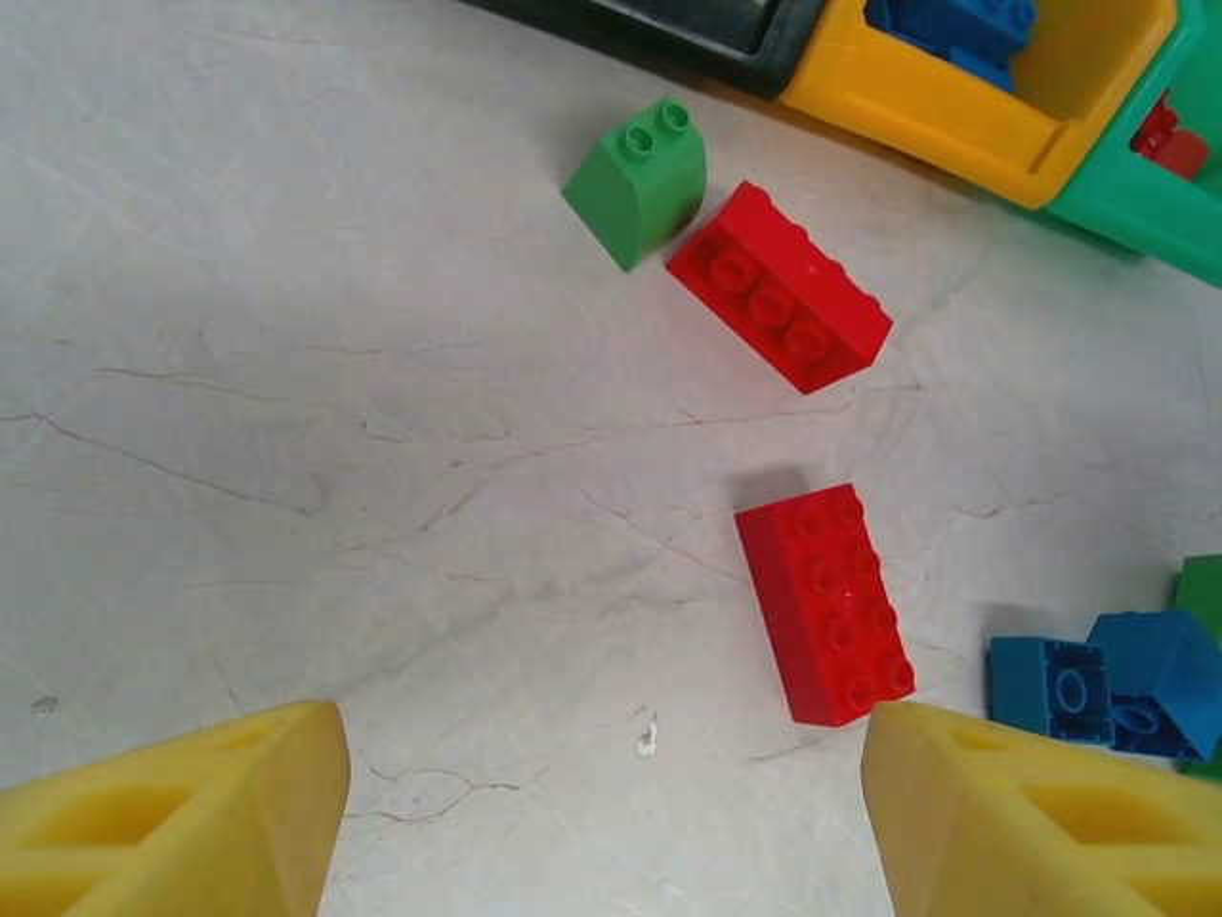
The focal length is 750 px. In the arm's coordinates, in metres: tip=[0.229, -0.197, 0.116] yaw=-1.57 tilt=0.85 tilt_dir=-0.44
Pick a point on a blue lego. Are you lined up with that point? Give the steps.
Blue lego: pixel (1045, 682)
Spot straight below the gripper: (422, 717)
Gap right in the picture: about 0.188 m
Gap up in the picture: about 0.006 m
Picture right, in the arm's axes = (cos(yaw), sin(yaw)) = (cos(-1.57), sin(-1.57)) = (0.001, -1.000)
Picture up, in the arm's axes = (-sin(yaw), cos(yaw)) = (1.000, 0.001)
Move = gap right * picture right + gap up * picture up = 0.188 * (0.001, -1.000) + 0.006 * (1.000, 0.001) = (0.006, -0.188) m
Target = tip + move = (0.229, -0.197) + (0.006, -0.188) = (0.235, -0.385) m
Length of the move = sqrt(0.006^2 + (-0.188)^2) = 0.188 m
Lined up (within 0.02 m)? 0.188 >= 0.02, so no
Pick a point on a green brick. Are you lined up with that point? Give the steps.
Green brick: pixel (634, 191)
Spot straight below the gripper: (422, 717)
Gap right in the picture: about 0.043 m
Gap up in the picture: about 0.137 m
Picture right, in the arm's axes = (cos(yaw), sin(yaw)) = (cos(-1.57), sin(-1.57)) = (0.001, -1.000)
Picture up, in the arm's axes = (-sin(yaw), cos(yaw)) = (1.000, 0.001)
Move = gap right * picture right + gap up * picture up = 0.043 * (0.001, -1.000) + 0.137 * (1.000, 0.001) = (0.137, -0.043) m
Target = tip + move = (0.229, -0.197) + (0.137, -0.043) = (0.366, -0.240) m
Length of the move = sqrt(0.137^2 + (-0.043)^2) = 0.144 m
Lined up (within 0.02 m)? 0.144 >= 0.02, so no
